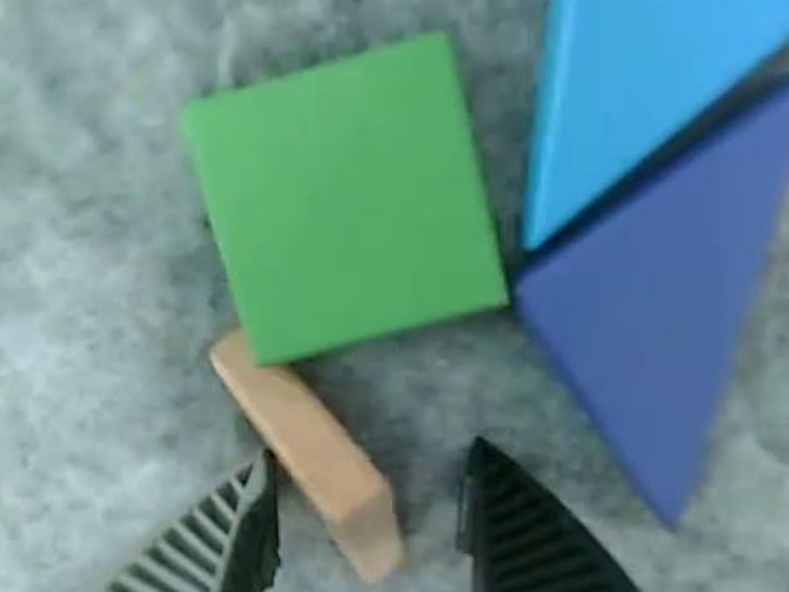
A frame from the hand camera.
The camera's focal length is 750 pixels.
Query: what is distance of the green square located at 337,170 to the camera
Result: Approximately 0.096 m
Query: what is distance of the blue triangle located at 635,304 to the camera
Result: Approximately 0.104 m
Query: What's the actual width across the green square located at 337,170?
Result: Approximately 0.035 m
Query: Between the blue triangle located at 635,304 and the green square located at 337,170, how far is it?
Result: Approximately 0.045 m
